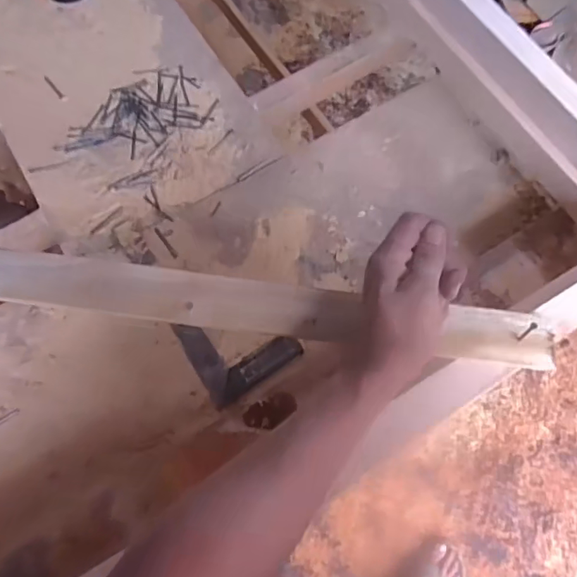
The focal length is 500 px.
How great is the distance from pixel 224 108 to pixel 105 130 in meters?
0.161

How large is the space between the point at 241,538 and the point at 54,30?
725 millimetres

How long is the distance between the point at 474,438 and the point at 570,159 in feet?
2.990

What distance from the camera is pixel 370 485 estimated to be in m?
1.273

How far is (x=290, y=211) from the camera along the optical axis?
0.609 meters

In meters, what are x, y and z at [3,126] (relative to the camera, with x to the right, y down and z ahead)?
(-0.377, -0.216, 0.659)

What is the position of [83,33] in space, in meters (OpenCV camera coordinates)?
(-0.297, -0.370, 0.712)

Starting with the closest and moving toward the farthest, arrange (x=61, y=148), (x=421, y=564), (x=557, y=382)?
1. (x=61, y=148)
2. (x=421, y=564)
3. (x=557, y=382)

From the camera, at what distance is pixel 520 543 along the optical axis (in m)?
1.193

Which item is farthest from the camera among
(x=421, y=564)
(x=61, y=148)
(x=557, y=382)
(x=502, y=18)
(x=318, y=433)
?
(x=557, y=382)

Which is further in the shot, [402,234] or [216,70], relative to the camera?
[216,70]

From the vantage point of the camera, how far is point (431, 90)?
0.662 meters

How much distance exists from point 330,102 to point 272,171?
3.704 feet

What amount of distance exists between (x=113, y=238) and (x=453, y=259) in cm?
40.4

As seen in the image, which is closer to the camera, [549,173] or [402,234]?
[402,234]

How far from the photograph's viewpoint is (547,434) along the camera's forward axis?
1.281 meters

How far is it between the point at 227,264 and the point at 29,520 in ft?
1.050

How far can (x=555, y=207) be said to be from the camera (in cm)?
56.8

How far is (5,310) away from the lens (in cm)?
57.1

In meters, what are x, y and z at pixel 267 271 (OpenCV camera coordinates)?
(-0.025, -0.020, 0.582)

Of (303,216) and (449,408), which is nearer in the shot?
(303,216)

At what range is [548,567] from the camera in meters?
1.176

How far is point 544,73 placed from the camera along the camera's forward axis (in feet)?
1.778
